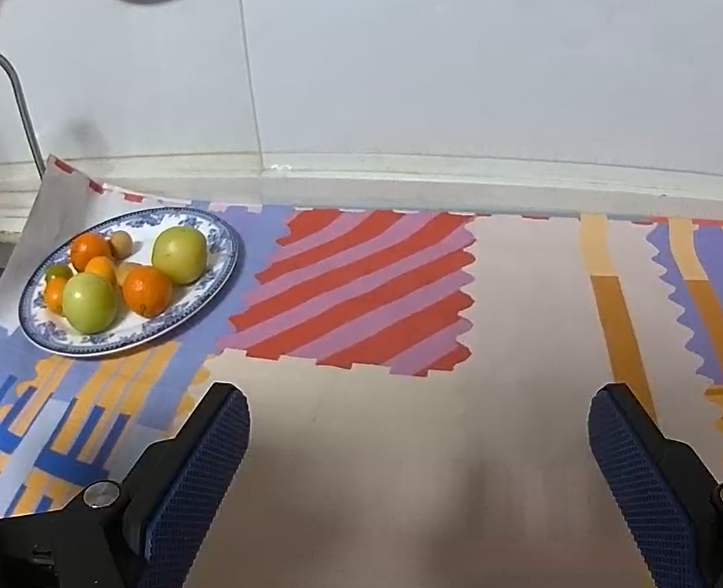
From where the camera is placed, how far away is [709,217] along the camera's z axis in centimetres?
40.6

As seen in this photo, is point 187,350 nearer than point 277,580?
No

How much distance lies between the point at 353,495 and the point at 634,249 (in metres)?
0.320

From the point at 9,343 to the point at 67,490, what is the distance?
6.99 inches

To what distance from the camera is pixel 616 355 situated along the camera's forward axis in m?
0.324

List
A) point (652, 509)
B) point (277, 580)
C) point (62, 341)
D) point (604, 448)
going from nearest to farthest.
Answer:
point (652, 509), point (604, 448), point (277, 580), point (62, 341)

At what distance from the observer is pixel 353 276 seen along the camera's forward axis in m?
0.421

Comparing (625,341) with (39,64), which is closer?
(625,341)

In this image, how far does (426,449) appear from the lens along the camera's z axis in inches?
11.26

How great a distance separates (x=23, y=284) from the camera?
17.19 inches

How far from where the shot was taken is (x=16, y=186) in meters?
0.586

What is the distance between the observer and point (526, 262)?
413 mm

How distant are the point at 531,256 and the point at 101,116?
47.6 centimetres

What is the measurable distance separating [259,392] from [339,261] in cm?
15.1

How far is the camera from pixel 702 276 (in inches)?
14.70

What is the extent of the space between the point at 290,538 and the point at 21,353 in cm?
28.4

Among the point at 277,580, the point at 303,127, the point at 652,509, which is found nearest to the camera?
the point at 652,509

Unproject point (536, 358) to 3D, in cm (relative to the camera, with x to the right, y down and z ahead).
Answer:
(11.6, 4.5, 33.2)

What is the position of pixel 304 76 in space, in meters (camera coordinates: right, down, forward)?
(-0.054, -0.192, 0.433)

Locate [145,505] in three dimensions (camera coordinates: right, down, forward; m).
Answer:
(-0.035, 0.034, 0.073)

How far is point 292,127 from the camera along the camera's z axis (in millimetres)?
467

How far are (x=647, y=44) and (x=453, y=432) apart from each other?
34.0 centimetres
